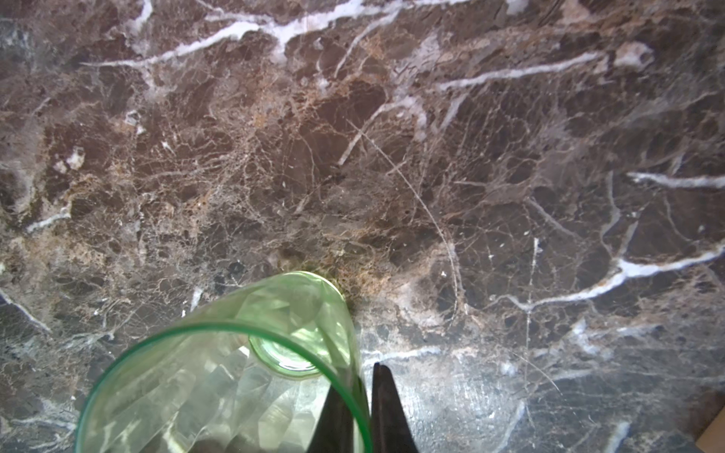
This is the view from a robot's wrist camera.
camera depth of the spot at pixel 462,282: 14.9 centimeters.
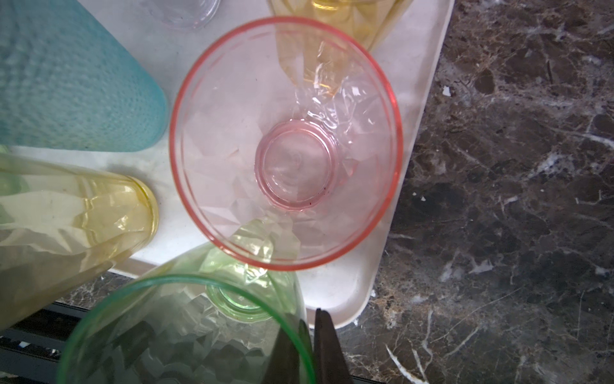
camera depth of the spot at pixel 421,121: 16.8 centimeters.
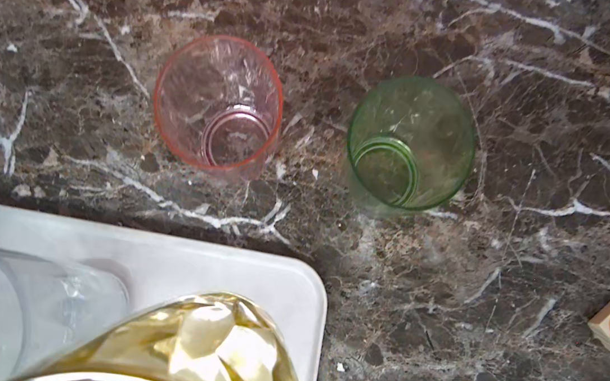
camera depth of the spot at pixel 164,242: 31.7 centimeters.
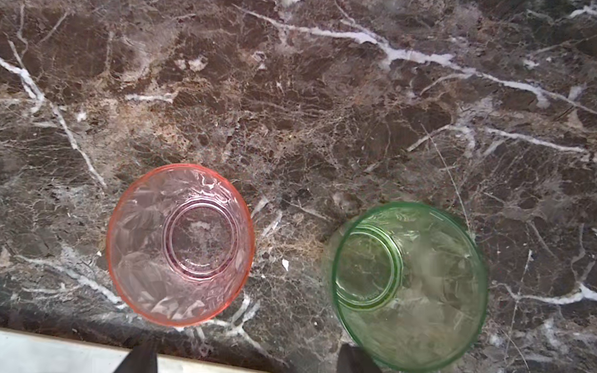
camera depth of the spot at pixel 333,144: 29.9 centimeters.
